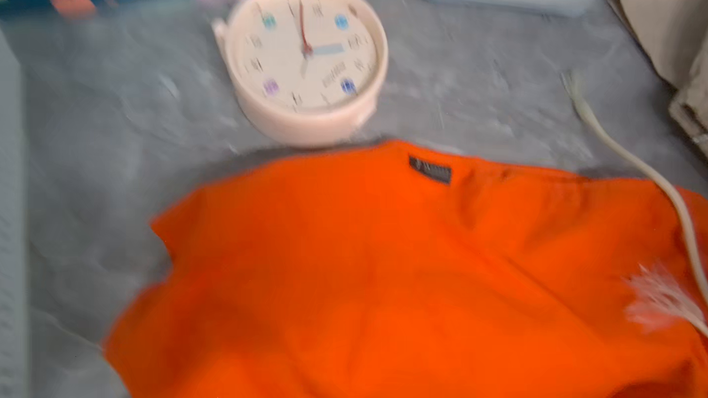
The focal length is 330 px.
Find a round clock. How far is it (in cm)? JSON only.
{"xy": [300, 38], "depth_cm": 26.5}
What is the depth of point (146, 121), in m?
0.270
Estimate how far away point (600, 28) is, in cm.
33.2
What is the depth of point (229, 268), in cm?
22.3
